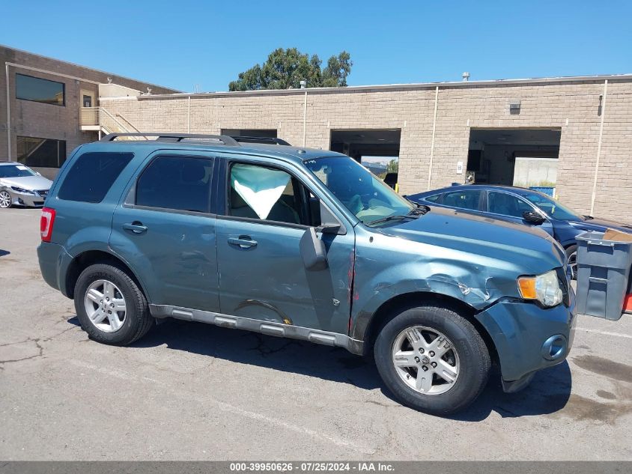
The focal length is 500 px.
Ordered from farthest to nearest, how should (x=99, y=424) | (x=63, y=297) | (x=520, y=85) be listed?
(x=520, y=85)
(x=63, y=297)
(x=99, y=424)

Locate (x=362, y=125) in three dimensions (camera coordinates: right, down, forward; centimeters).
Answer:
(189, -459, 2049)

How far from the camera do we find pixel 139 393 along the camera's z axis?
155 inches

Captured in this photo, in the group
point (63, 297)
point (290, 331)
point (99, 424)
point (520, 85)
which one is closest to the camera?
point (99, 424)

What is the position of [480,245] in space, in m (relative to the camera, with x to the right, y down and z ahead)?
(1.19, 0.07, 3.61)

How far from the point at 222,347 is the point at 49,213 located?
2.19 metres

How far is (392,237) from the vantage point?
12.4 ft

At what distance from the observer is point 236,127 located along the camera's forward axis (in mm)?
23122

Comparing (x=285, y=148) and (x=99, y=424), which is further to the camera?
(x=285, y=148)

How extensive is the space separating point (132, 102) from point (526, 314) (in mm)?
26788

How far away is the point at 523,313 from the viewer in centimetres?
344

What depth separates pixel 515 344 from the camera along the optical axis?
3446mm

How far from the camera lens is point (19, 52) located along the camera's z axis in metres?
25.9

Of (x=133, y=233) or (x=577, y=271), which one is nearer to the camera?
(x=133, y=233)

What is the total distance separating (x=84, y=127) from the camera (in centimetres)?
2926

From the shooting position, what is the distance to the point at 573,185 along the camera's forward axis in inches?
678

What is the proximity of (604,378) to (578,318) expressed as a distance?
209cm

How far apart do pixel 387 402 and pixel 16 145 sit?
28189mm

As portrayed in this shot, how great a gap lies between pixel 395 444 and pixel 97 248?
321cm

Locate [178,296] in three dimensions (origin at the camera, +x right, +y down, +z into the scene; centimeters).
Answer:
(-125, 54, 451)

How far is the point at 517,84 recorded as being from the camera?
17.6 m

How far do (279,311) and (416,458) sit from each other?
156 cm

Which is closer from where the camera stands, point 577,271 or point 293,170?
point 293,170
